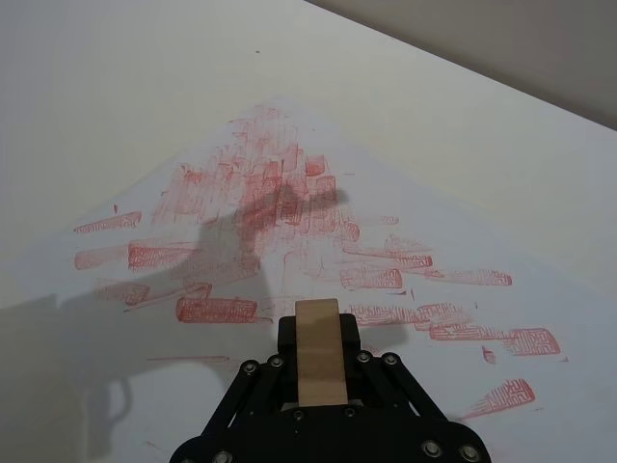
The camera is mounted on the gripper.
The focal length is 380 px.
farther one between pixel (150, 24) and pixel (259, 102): pixel (150, 24)
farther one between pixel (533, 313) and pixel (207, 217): pixel (207, 217)
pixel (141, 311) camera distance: 19.0 centimetres
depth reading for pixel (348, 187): 21.5 centimetres
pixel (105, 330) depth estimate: 18.7 centimetres
